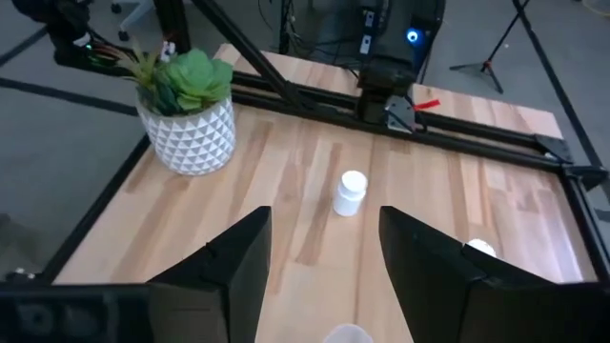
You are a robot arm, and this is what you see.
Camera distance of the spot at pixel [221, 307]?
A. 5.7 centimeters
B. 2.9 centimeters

A. 5.7 centimeters

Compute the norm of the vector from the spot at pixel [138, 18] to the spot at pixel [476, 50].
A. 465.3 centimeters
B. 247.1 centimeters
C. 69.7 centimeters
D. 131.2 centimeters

B. 247.1 centimeters

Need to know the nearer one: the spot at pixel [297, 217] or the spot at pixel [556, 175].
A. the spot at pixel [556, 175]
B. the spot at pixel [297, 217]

B. the spot at pixel [297, 217]

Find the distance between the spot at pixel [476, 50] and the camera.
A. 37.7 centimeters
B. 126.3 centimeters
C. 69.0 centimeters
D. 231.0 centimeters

D. 231.0 centimeters

